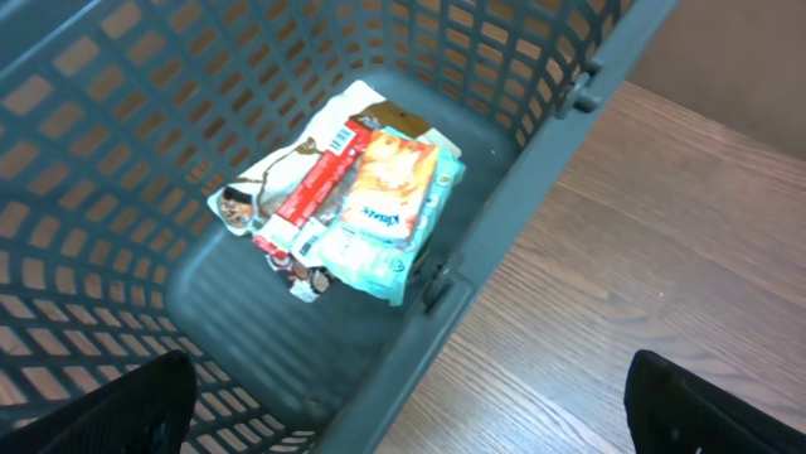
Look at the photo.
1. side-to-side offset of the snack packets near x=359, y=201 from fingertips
Approximately 0.030 metres left.
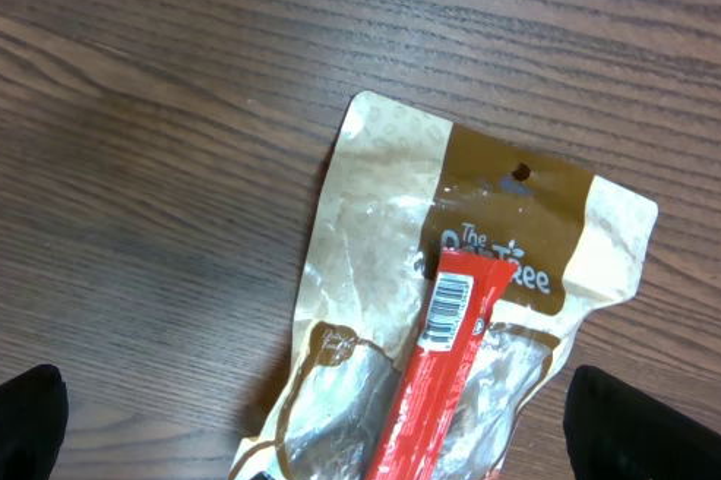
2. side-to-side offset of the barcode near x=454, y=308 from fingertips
Approximately 0.058 metres right.
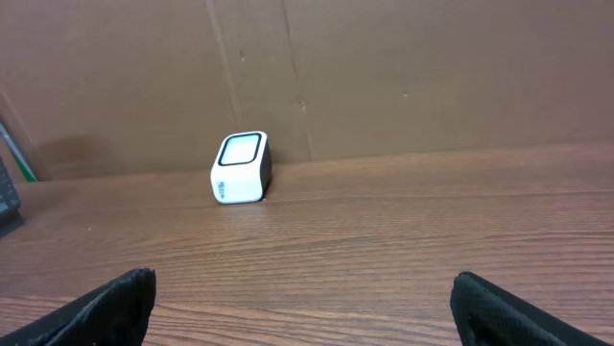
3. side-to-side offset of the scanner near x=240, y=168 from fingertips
Approximately 0.109 metres left.
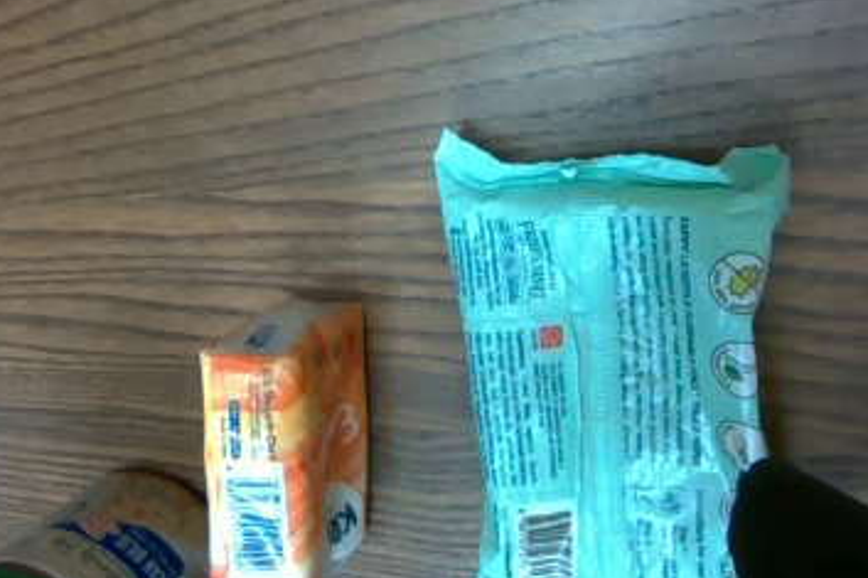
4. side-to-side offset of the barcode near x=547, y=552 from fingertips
Approximately 0.047 metres right.
